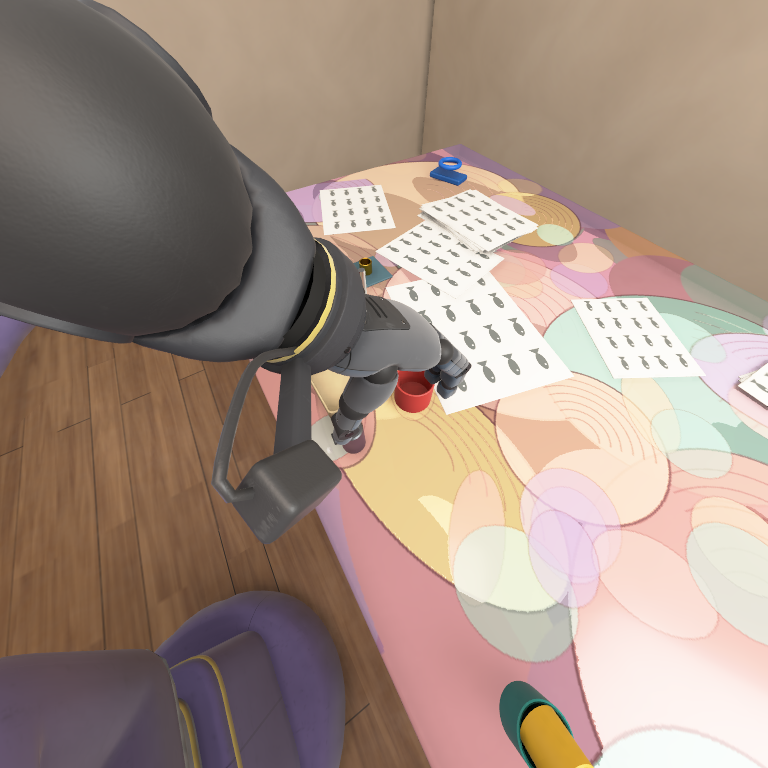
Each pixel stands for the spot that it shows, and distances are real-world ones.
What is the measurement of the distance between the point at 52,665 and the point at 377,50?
230.9 cm

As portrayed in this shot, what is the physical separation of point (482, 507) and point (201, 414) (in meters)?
1.336

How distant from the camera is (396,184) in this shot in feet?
3.192

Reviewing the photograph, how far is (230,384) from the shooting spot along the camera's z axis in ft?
4.589

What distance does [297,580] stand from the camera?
972 mm

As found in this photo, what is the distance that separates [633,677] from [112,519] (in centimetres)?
153.7

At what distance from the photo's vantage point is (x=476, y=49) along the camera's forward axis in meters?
1.348

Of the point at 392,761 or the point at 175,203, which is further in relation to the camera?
the point at 392,761

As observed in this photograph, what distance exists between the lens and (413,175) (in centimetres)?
100.8

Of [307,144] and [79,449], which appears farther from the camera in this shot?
[307,144]

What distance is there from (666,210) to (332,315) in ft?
5.047

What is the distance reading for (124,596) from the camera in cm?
95.3

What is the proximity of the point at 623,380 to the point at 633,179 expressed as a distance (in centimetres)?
106.6

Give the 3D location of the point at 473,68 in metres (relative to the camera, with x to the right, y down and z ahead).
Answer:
(0.444, -1.565, 1.399)

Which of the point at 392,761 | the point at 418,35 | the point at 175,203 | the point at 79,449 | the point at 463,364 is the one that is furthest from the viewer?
the point at 418,35

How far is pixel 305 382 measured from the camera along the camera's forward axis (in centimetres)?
11.2

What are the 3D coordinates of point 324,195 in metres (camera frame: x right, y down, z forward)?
(-0.197, -0.623, 0.932)

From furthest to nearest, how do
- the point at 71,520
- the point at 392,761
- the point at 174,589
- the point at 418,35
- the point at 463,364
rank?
1. the point at 418,35
2. the point at 71,520
3. the point at 174,589
4. the point at 392,761
5. the point at 463,364

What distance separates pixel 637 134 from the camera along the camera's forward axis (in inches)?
40.04

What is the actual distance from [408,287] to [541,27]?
136.3 centimetres

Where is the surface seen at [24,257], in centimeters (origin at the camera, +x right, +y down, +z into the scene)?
(-6.7, -2.3, 5.2)

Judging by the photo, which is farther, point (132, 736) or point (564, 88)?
point (564, 88)

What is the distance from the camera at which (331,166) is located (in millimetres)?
1731
